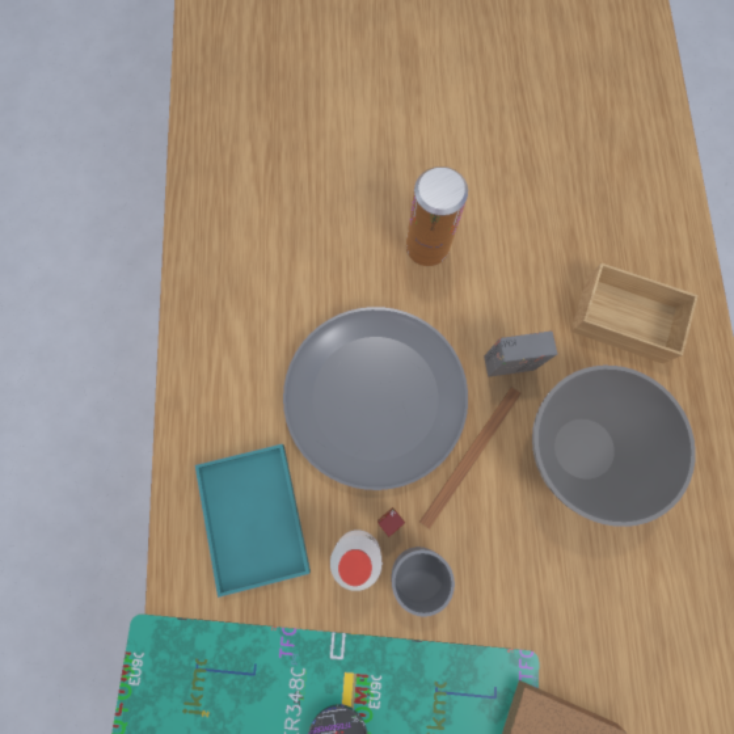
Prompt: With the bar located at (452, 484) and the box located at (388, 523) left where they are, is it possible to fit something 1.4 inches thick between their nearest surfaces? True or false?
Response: false

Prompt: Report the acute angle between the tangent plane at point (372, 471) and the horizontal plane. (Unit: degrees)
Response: 24°

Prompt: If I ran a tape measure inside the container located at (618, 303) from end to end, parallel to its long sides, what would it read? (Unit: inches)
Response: 4.2 inches

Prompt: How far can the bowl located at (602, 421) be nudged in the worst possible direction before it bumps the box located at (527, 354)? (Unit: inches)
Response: 0.9 inches

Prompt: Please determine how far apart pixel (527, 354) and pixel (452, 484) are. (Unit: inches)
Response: 6.4 inches

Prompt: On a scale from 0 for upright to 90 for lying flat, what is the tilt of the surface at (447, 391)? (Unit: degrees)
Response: 66°

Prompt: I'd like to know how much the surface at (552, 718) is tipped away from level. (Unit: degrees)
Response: 0°

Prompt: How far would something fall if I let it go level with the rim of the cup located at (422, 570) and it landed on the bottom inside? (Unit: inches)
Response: 1.9 inches

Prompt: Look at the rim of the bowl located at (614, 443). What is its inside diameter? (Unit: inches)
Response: 5.8 inches

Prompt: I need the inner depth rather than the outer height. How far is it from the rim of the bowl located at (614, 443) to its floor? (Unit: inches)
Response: 3.0 inches

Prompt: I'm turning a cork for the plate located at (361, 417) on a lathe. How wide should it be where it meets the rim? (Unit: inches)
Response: 7.9 inches

